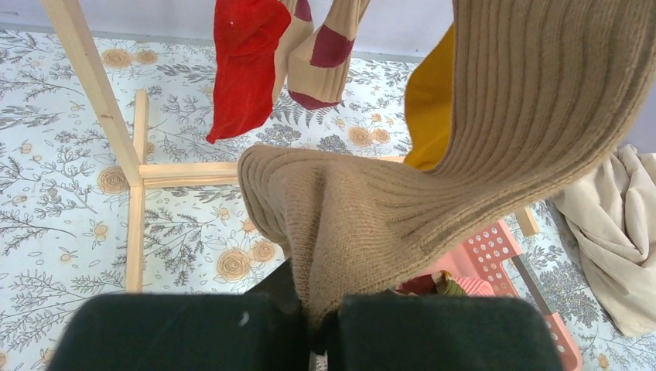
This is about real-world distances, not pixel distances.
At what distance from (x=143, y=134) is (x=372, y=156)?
0.334m

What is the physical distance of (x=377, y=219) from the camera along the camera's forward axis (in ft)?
0.286

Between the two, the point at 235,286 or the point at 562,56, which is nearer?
the point at 562,56

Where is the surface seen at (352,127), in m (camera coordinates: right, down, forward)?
(0.038, -0.103, 0.561)

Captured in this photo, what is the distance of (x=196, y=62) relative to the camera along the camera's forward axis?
0.526m

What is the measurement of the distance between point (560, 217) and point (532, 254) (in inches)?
4.70

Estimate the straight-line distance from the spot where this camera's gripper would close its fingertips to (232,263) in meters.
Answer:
0.296

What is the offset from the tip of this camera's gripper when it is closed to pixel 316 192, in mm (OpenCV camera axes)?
(-2, -18, -55)

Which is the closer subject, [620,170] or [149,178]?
[149,178]

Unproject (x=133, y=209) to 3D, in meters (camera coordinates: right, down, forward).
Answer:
(-0.227, 0.024, 0.382)

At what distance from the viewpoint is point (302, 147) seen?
0.515 meters

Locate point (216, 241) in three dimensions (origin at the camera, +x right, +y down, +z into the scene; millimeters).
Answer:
(-141, 66, 416)

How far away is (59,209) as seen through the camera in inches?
14.95

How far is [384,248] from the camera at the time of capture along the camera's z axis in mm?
80

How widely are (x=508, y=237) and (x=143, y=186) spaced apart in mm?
477

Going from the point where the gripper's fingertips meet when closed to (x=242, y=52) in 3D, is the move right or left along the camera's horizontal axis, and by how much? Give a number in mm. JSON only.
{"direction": "left", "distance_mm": 56}

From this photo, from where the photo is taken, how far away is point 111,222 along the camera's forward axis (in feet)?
1.278

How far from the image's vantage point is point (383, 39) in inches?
25.66

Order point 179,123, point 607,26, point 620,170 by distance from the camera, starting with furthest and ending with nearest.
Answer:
point 620,170, point 179,123, point 607,26

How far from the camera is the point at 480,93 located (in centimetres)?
12.8

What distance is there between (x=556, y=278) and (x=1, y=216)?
2.530 feet

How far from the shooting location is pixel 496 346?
3.1cm

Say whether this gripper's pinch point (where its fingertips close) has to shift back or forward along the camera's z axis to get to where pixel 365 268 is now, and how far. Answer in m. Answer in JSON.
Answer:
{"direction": "back", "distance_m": 0.074}

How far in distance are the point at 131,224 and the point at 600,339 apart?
0.700 metres

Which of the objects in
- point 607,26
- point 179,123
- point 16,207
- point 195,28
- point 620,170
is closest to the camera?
point 607,26

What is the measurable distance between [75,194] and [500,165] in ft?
1.497

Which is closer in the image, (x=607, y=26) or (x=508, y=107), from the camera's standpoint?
(x=607, y=26)
